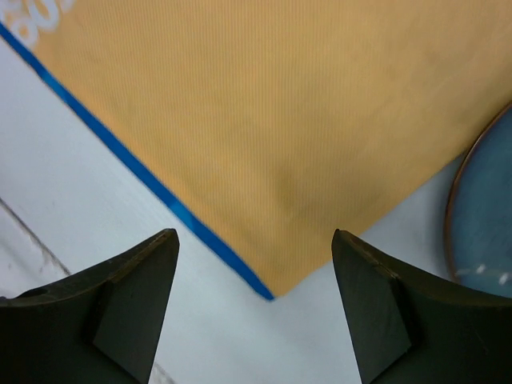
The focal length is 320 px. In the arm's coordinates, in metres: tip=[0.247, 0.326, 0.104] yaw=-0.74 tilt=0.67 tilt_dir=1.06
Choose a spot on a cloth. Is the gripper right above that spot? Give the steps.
Cloth: at (290, 119)
Going straight down, the gripper lands at: (277, 193)
Gap right in the image ≈ 0.010 m
Gap up in the image ≈ 0.054 m
Image right, in the arm's axes = (cos(yaw), sin(yaw)) = (cos(-0.74), sin(-0.74)) = (0.738, -0.674)
Image up, in the arm's axes = (-sin(yaw), cos(yaw)) = (0.674, 0.738)
Move = gap right · image right + gap up · image up = 0.010 · (0.738, -0.674) + 0.054 · (0.674, 0.738) = (0.044, 0.033) m
New position = tip + move = (0.247, 0.326) + (0.044, 0.033) = (0.291, 0.359) m
Distance to move = √(0.044² + 0.033²) = 0.055 m
Lined up (within 0.02 m)? 0.055 ≥ 0.02, so no
